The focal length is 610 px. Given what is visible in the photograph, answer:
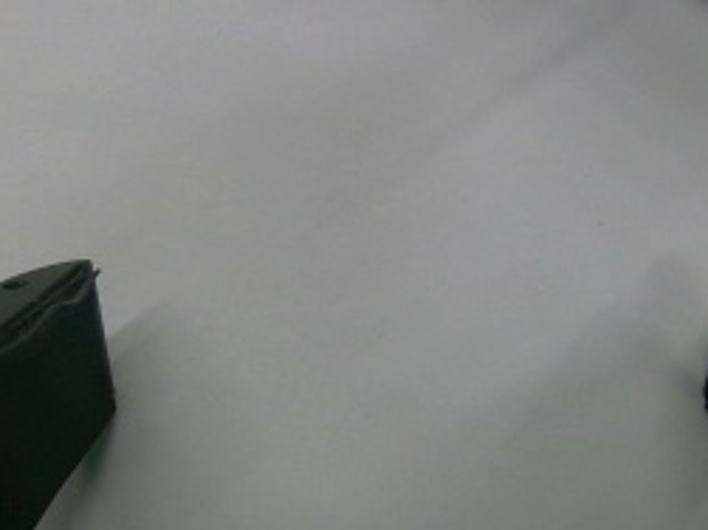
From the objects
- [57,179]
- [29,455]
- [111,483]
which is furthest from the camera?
[57,179]

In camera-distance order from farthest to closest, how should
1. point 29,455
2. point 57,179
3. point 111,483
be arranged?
point 57,179, point 111,483, point 29,455

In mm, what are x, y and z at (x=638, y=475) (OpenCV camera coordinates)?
(44, 32, 91)

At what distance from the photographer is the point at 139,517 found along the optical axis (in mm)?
90

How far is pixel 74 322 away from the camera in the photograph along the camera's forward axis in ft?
0.252

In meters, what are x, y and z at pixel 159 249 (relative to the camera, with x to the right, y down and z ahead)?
(-0.034, -0.003, 0.109)

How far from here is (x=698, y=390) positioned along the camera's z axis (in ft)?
0.315

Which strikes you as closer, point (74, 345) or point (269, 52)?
point (74, 345)

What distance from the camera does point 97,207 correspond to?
0.112 m

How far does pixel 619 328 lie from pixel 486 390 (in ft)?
0.083

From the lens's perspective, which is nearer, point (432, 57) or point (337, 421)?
point (337, 421)

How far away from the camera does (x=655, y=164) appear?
114mm

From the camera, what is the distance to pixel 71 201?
0.370 ft

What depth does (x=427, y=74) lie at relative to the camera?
0.124 metres

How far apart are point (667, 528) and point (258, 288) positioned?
0.243ft

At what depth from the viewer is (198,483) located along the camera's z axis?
9.2 cm

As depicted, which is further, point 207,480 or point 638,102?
point 638,102

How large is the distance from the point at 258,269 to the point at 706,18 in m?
0.108

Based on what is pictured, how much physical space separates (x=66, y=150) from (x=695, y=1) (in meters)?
0.133

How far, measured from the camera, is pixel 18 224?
11.1 centimetres

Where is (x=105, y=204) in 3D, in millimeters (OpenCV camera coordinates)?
(-45, -11, 112)

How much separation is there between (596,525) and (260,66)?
0.103 metres
